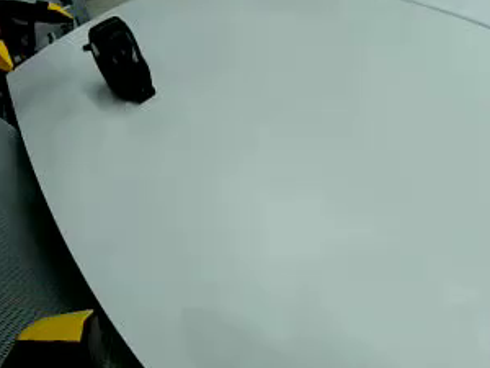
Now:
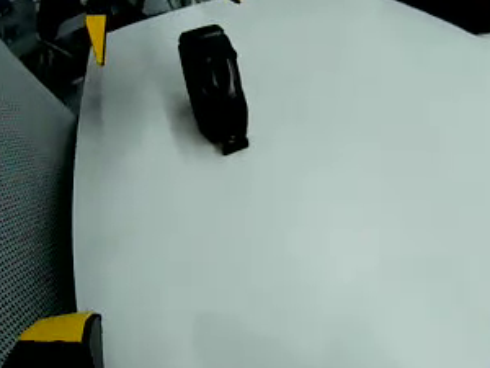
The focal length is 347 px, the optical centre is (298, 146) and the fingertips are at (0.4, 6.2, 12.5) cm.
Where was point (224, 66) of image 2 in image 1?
[125, 38]
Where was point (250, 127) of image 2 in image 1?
[155, 83]
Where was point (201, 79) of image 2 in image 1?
[110, 52]
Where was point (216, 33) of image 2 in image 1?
[114, 21]
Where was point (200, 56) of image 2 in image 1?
[105, 36]
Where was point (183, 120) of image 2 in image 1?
[102, 96]
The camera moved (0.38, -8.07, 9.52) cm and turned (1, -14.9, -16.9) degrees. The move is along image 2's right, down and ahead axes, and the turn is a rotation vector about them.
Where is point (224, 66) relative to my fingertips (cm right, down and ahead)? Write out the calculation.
In image 1: (125, 38)
Lens distortion: too large to triangulate
Depth ≈ 28.3 cm
Right of the camera ≈ -6.3 cm
Down from the camera ≈ -6.8 cm
From the fingertips = (right, down, depth) - fingertips = (-6.3, -6.8, 28.3) - (0.4, 6.2, 12.5) = (-6.7, -13.0, 15.8) cm
Between the fingers? no
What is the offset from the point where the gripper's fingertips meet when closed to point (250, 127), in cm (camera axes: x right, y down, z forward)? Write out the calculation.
In image 1: (155, 83)
Lens distortion: too large to triangulate
Depth ≈ 30.2 cm
Right of the camera = (x - centre x) * depth / focal length = (250 - 298) * 30.2 / 347 = -4.2 cm
Down from the camera = (y - centre y) * depth / focal length = (127 - 146) * 30.2 / 347 = -1.7 cm
From the fingertips = (right, down, depth) - fingertips = (-4.2, -1.7, 30.2) - (0.4, 6.2, 12.5) = (-4.6, -7.9, 17.7) cm
Between the fingers? no
